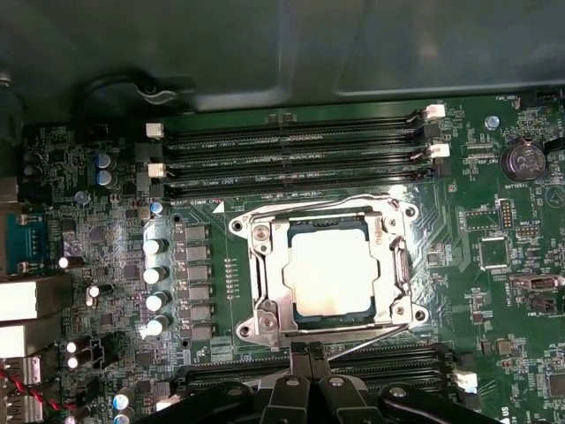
1. How far is the spot at pixel column 396, row 57 from me, looking through this camera in cm?
Estimated at 15.2cm.
2. Not the pixel distance, the real one: how far is the spot at pixel column 397, row 15 from the cpu cover near column 266, row 266 in cm?
Estimated: 12.4cm.
3. From the camera, how far is the cpu cover near column 266, row 266 in cm?
It's 18.2cm away.
